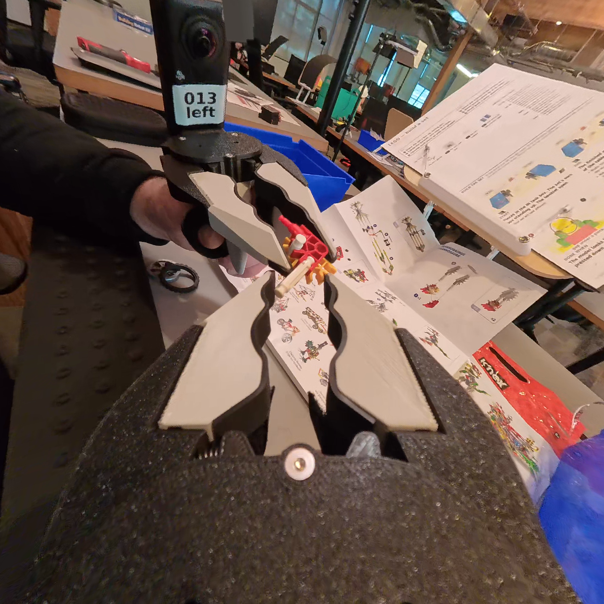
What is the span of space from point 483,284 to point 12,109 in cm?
61.6

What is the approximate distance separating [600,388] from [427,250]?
247.3 centimetres

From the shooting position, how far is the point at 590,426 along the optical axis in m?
0.41

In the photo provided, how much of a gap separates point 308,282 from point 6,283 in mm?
482

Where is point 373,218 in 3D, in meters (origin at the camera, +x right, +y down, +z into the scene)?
(0.147, -0.171, 0.521)

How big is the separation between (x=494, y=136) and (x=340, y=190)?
285 millimetres

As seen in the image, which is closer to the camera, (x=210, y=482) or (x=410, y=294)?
(x=210, y=482)

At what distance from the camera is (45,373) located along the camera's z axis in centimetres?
19.3

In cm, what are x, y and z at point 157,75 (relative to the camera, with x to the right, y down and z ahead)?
(-43.4, -68.1, 76.1)

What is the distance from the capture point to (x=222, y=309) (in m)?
0.10

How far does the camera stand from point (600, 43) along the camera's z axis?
158.27 inches

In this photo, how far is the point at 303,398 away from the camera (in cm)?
27.3

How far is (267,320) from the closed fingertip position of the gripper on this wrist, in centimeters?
5.6

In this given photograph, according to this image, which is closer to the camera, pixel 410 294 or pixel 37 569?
pixel 37 569

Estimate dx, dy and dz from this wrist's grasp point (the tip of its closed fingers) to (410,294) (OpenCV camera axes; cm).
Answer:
(19.7, 0.1, 31.0)

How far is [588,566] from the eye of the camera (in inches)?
6.93

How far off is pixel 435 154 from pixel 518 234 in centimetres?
22.9

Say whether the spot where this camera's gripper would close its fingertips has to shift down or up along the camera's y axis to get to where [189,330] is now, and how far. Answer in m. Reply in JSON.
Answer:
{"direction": "down", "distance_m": 0.025}

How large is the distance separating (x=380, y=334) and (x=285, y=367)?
20.9 centimetres

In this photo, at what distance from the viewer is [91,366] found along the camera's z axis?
20.7cm

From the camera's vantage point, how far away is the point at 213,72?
0.587ft

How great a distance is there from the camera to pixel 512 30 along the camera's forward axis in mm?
4853

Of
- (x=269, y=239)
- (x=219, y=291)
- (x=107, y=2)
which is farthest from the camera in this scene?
(x=107, y=2)

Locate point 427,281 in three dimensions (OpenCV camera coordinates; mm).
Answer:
(225, -37, 455)

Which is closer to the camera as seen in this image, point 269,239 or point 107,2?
point 269,239

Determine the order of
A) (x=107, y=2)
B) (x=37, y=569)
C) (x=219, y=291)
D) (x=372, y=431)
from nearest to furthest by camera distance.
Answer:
(x=37, y=569)
(x=372, y=431)
(x=219, y=291)
(x=107, y=2)

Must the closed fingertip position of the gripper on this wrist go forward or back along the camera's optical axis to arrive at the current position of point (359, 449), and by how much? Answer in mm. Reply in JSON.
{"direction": "back", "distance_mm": 95}
